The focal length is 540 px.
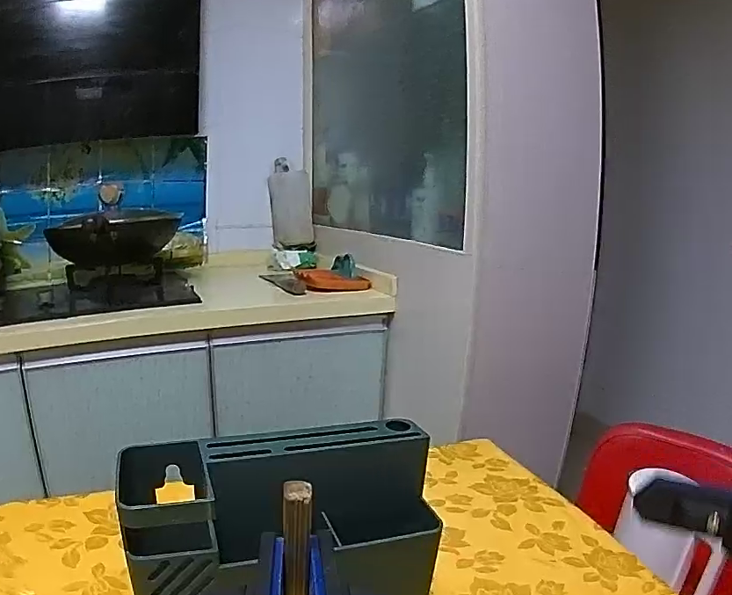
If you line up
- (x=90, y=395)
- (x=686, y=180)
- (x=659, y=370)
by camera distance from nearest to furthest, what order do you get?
1. (x=90, y=395)
2. (x=686, y=180)
3. (x=659, y=370)

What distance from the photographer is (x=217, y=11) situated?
1.40 meters

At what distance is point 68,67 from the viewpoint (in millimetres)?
1134

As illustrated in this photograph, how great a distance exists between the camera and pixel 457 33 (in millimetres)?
885

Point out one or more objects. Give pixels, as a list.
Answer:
- dark green utensil holder (279,528)

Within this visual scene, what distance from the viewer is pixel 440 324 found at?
1005mm

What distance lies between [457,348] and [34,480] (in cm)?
85.1

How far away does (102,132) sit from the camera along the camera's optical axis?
1212mm

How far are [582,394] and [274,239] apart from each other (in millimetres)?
1639

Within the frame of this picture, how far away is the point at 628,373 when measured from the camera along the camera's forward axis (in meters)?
2.15

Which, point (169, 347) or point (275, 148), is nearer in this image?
point (169, 347)

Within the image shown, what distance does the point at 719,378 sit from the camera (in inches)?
68.55

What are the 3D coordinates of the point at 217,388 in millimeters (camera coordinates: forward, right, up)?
(1019, -289, -175)

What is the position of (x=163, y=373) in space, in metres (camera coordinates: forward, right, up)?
(0.964, -0.379, -0.135)

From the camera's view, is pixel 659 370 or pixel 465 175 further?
pixel 659 370

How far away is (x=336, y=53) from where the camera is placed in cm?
136.4

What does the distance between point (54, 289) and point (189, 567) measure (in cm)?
109.1

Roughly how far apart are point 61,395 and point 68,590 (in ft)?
1.96
